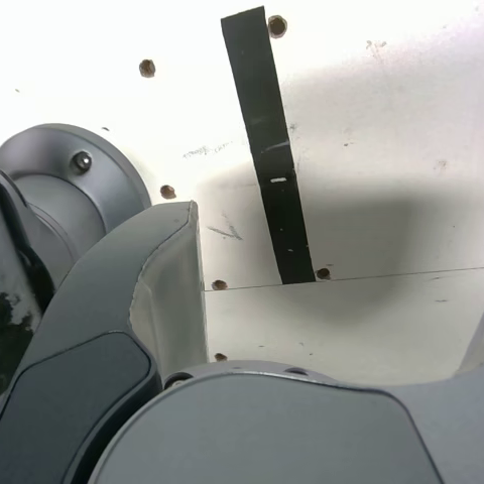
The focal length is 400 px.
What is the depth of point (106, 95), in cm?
20.6
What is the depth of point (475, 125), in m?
0.175
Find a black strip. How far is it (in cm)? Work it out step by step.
Position in the image: (267, 152)
Opposite edges: (251, 151), (290, 143)
Span in pixels = √((290 − 251)² + (151 − 143)²) = 40 px
Real span ≈ 2.0 cm
Depth = focal length × real span / span in pixels = 400 × 2.0 / 40 = 20.0 cm
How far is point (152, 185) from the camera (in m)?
0.227
